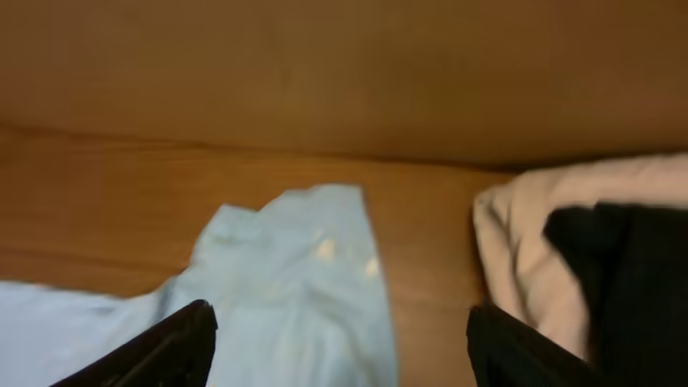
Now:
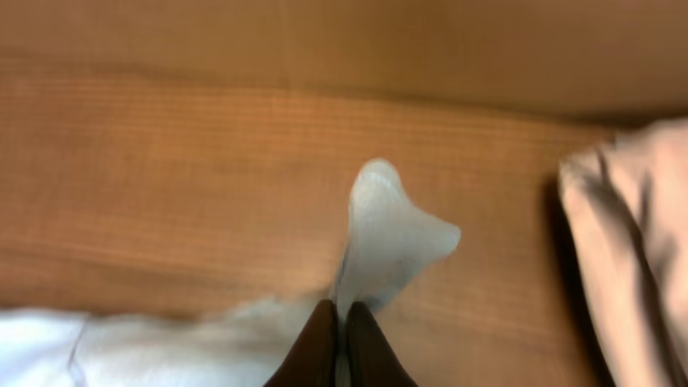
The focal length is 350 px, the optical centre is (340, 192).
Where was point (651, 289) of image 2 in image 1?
[516, 269]
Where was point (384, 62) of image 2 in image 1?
[363, 137]
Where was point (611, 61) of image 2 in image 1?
[498, 135]
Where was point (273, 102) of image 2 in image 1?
[292, 162]
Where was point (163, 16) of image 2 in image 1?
[227, 115]
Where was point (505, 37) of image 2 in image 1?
[432, 124]
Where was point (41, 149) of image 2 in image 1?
[140, 198]
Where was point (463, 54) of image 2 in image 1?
[410, 132]
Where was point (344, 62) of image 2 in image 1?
[338, 138]
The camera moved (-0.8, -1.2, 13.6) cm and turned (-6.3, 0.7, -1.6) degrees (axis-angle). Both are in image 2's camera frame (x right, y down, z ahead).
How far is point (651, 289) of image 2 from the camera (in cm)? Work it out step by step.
Same point in image 1: (516, 269)
Lens distortion: small
Without the rotation = (516, 269) rotated by (6.3, -0.7, 1.6) degrees = (506, 234)
Shift in x = 506 - 651 = -145 px
Pixels from centre = 506 - 340 = 166 px
Depth = (focal length * move right - pixels from centre * move ahead) / shift = (350 * (-0.8) - 166 * 13.6) / (-145) = (-280 - 2257.6) / (-145) = -2537.6 / (-145) = 17.5 cm
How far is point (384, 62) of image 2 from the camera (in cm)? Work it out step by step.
Same point in image 1: (363, 137)
Lens distortion: small
Without the rotation = (363, 137) rotated by (6.3, -0.7, 1.6) degrees = (361, 97)
Shift in y = 97 - 62 = 35 px
Pixels from centre = 97 - 192 = -95 px
Depth = (focal length * move down - pixels from centre * move ahead) / shift = (350 * (-1.2) - (-95) * 13.6) / 35 = (-420 - (-1292)) / 35 = 872 / 35 = 24.9 cm
